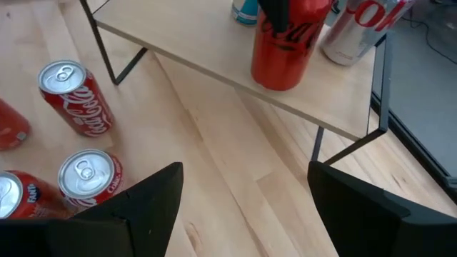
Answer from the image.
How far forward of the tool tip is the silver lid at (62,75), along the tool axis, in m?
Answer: 0.201 m.
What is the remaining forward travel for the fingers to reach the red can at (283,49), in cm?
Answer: 16.1 cm.
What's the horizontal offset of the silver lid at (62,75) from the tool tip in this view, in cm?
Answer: Left by 22.0 cm.
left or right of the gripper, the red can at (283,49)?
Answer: Right.
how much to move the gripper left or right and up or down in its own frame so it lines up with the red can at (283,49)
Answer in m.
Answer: Right by 0.047 m, up by 0.049 m.
